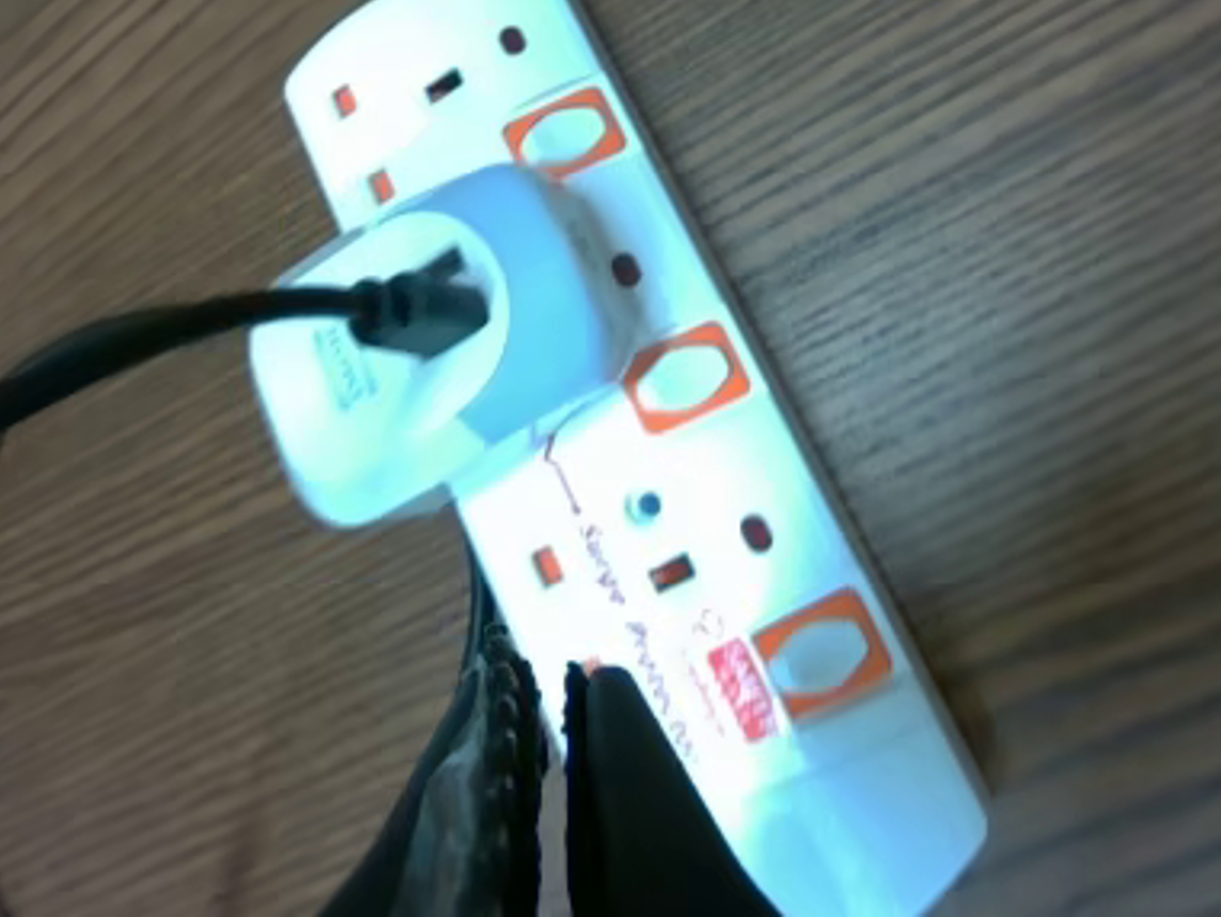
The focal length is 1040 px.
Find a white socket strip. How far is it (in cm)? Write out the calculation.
Location: (661, 533)
Opposite edges: (476, 542), (773, 390)
Size in the image = √((773 − 476)² + (542 − 390)²) = 334 px
True size ≈ 6.5 cm
Distance from the camera = focal length × true size / size in the image = 1040 × 6.5 / 334 = 20.2 cm
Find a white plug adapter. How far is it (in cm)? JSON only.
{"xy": [389, 421], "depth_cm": 17.6}
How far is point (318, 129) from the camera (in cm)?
22.9
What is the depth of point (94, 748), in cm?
26.8
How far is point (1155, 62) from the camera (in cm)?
19.3
